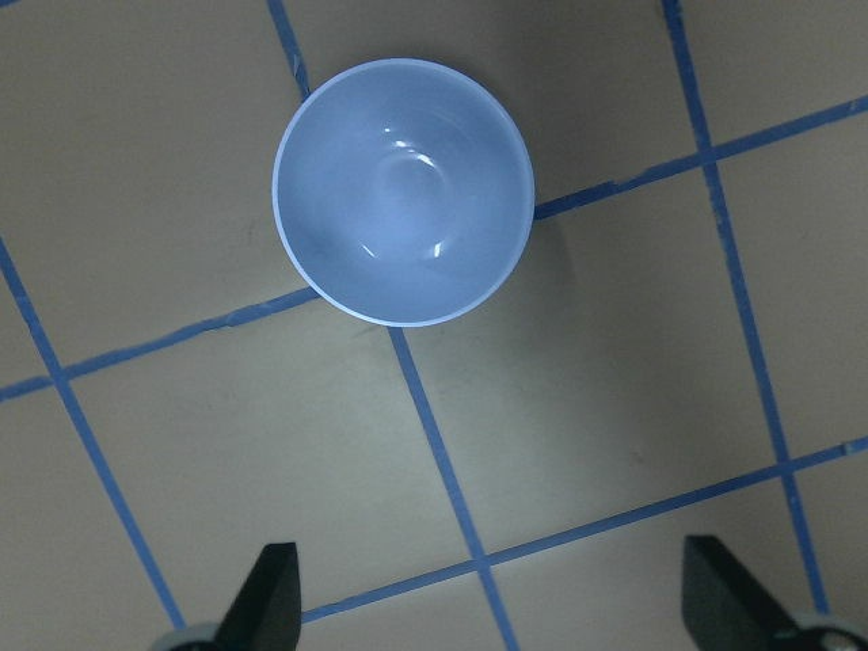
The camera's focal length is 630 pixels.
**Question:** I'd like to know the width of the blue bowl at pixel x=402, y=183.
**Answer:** 15.0 cm

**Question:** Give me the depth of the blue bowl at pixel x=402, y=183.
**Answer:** 41.9 cm

